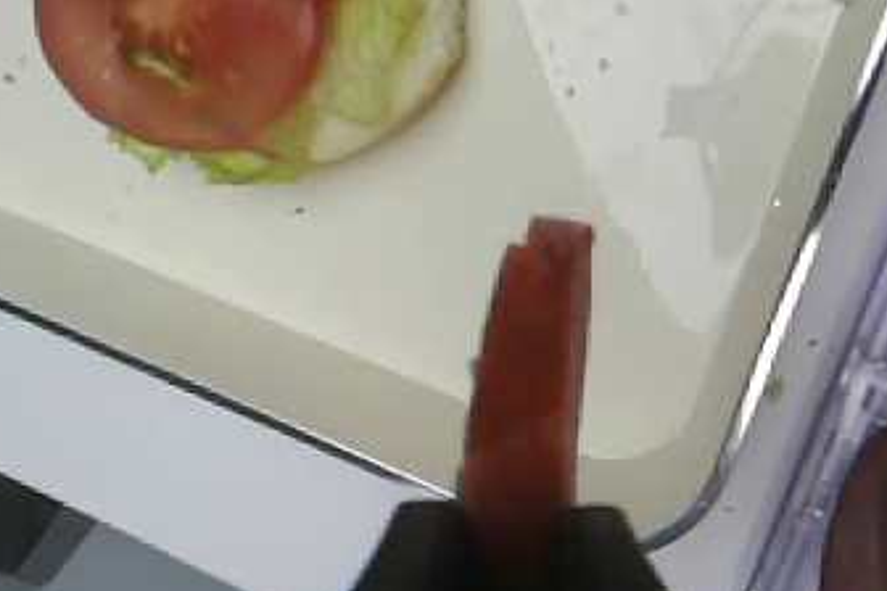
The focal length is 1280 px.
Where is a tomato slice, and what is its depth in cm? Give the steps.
Location: (180, 51)
Endpoints: (40, 27), (319, 56)
Apparent size = sqrt((319 - 40)^2 + (56 - 27)^2) = 281 px
Real size: about 5.6 cm
Distance from the camera = focal length * real size / apparent size = 1280 * 5.6 / 281 = 25.5 cm
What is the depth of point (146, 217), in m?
0.288
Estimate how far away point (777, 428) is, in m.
0.257
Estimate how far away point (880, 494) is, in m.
0.221
